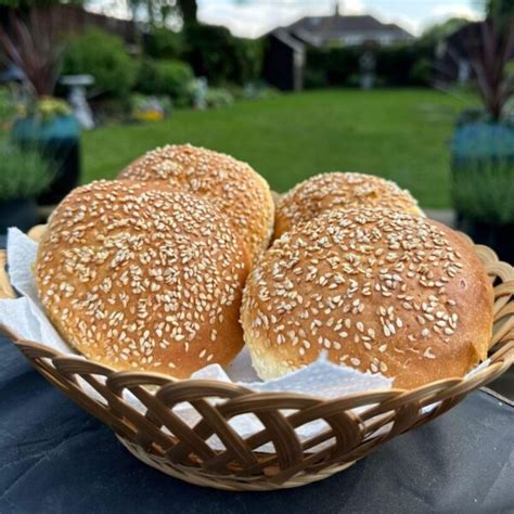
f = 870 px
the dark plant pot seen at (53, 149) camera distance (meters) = 4.38
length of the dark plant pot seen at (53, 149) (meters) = 0.42
